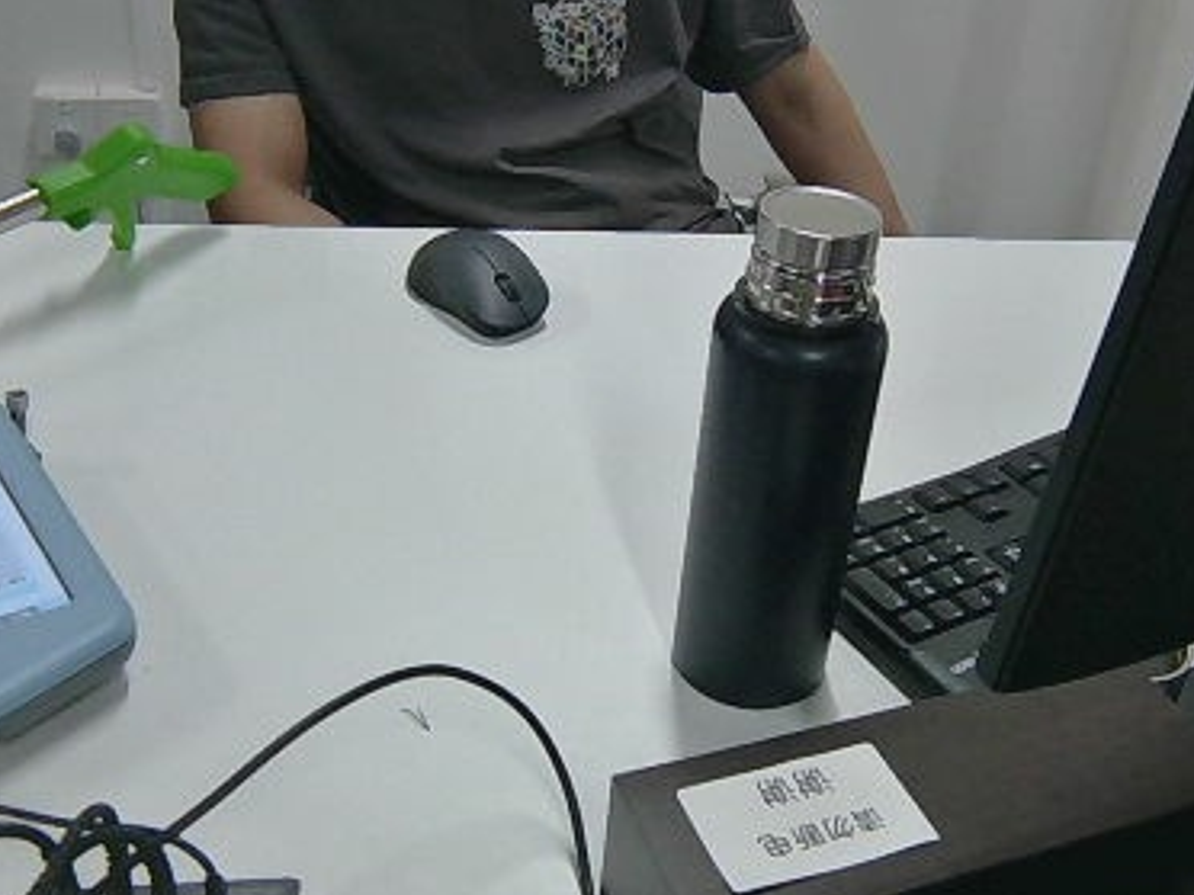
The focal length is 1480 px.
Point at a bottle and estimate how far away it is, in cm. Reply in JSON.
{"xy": [797, 357], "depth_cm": 56.1}
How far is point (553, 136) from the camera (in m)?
1.243
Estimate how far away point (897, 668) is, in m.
0.681
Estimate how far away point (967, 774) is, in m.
0.541
